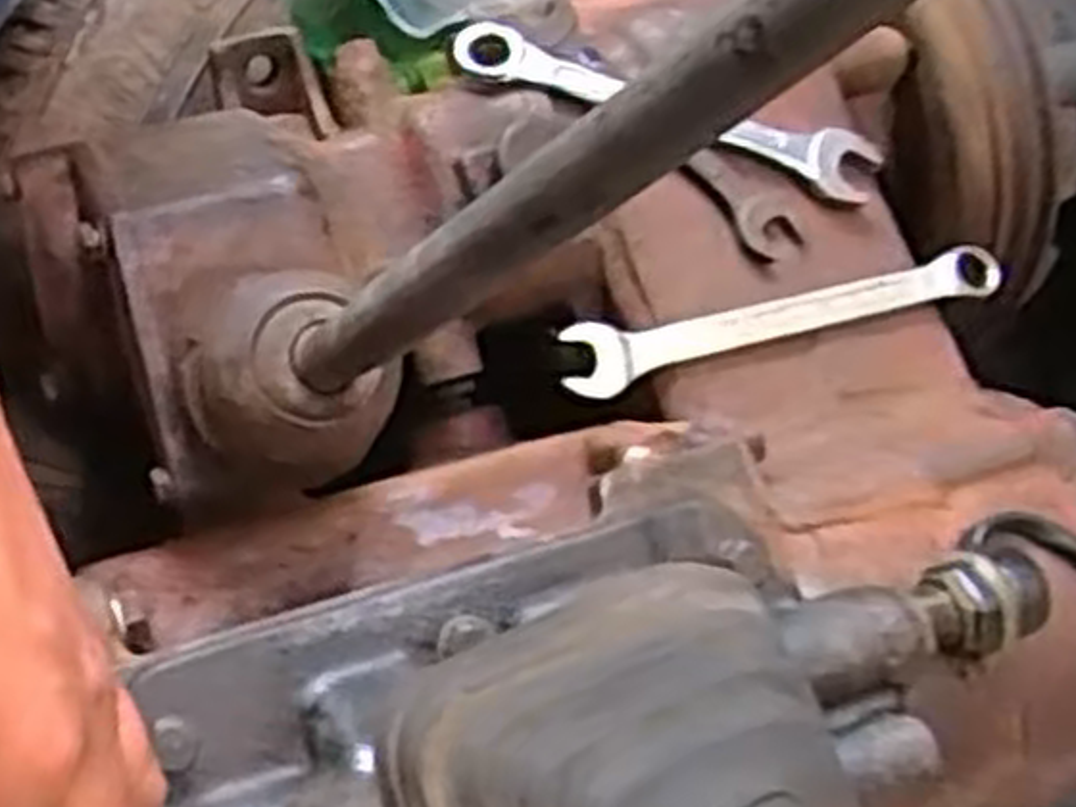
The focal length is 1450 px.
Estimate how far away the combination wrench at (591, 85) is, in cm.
51.5
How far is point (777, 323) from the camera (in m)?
0.48
